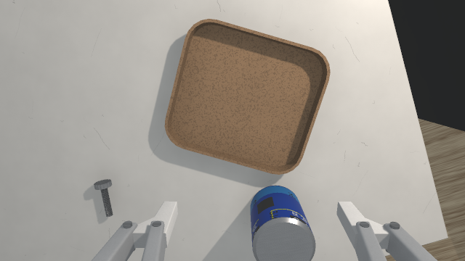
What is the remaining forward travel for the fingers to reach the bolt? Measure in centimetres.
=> 24.0
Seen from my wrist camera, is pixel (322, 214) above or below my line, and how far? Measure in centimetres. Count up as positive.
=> -16.7
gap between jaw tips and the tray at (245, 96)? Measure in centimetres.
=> 27.0
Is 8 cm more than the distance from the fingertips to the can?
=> no
